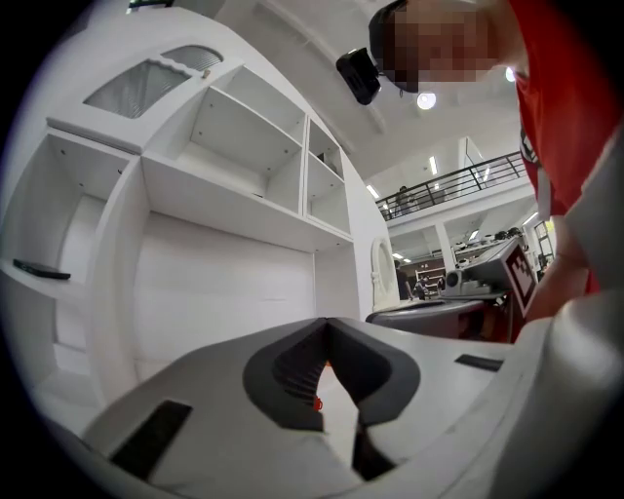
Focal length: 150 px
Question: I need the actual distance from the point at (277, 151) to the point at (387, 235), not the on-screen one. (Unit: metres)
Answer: 1.935m

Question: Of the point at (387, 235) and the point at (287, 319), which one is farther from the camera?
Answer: the point at (387, 235)

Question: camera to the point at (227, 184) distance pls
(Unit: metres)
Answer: 0.253m

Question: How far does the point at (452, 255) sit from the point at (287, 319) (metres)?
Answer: 3.539m

